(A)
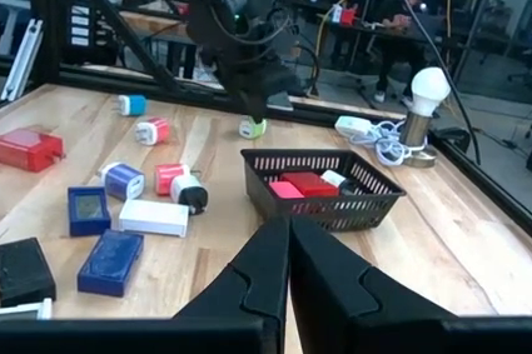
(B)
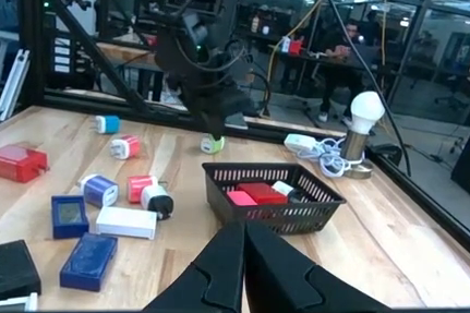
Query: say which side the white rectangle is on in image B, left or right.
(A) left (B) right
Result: A
